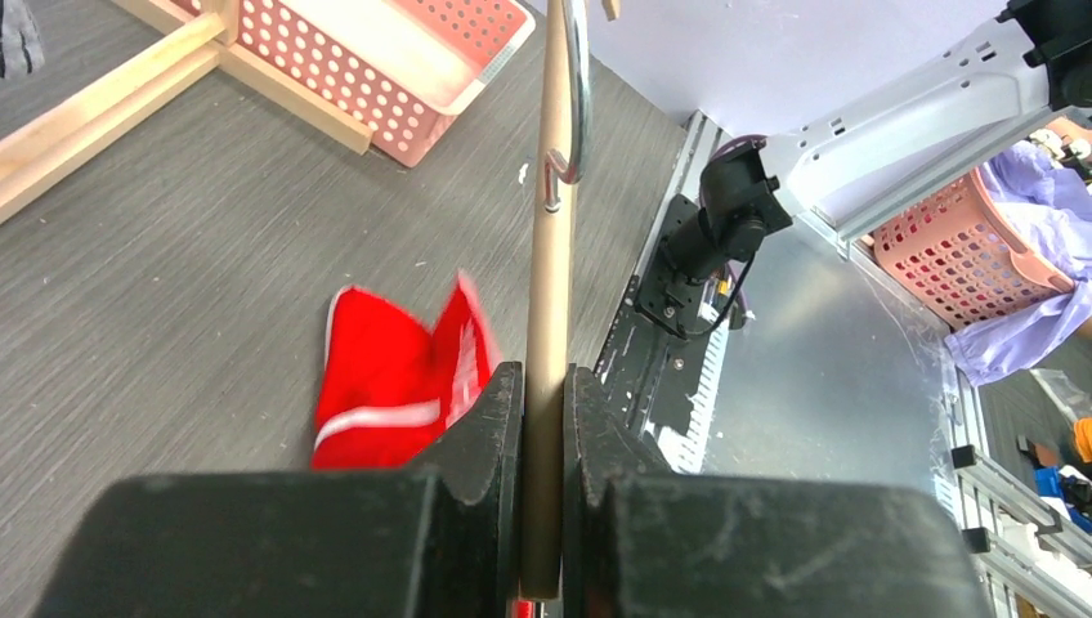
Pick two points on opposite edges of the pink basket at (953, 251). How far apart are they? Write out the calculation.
True size: about 16.0 cm
Edges: (925, 301), (1011, 228)
Apparent size = sqrt((1011 - 925)^2 + (301 - 228)^2) = 113 px
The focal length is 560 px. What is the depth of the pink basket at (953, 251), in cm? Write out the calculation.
Distance = focal length * true size / apparent size = 560 * 16.0 / 113 = 79.3 cm
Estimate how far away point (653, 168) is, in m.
0.696
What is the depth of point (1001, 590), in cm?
63.7
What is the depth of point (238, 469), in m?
0.333
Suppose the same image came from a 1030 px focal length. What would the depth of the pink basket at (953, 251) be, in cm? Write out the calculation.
Distance = focal length * true size / apparent size = 1030 * 16.0 / 113 = 145.8 cm
